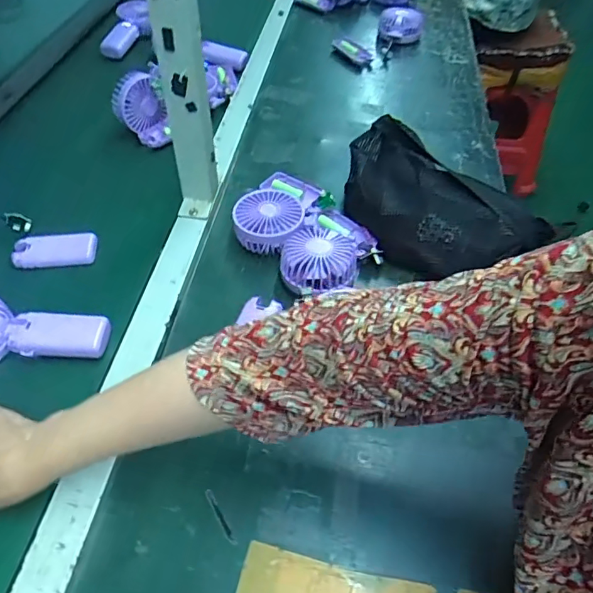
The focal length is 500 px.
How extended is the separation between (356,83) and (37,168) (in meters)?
0.63

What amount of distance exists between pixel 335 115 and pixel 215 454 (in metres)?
0.61

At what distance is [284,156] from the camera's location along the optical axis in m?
0.77

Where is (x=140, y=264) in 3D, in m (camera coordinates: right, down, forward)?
(-0.337, -0.070, 1.075)

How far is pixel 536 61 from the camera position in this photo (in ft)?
5.36

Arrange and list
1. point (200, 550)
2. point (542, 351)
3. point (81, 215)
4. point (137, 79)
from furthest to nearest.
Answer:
point (81, 215), point (137, 79), point (200, 550), point (542, 351)

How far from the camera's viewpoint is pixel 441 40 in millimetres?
1101

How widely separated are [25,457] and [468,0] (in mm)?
1656

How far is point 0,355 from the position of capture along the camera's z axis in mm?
506

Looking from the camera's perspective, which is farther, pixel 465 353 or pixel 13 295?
pixel 13 295

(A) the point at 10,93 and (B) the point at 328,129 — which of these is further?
(A) the point at 10,93

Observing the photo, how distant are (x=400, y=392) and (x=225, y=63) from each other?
0.86m

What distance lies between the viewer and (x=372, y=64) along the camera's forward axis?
0.99m

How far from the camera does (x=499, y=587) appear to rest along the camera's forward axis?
38.8cm

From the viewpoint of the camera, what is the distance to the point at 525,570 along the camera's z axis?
0.973 feet

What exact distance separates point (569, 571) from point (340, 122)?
28.54 inches

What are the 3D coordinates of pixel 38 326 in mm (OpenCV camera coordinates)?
(-265, 31, 512)

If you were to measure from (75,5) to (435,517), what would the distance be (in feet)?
4.83

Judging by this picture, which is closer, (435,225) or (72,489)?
(72,489)

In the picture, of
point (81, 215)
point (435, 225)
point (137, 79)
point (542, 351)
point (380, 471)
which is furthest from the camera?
point (81, 215)

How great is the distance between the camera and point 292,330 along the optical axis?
0.33 meters

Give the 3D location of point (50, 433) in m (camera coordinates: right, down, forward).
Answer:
(-0.189, 0.105, 0.383)

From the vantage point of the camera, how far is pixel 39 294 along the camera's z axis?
1.04m
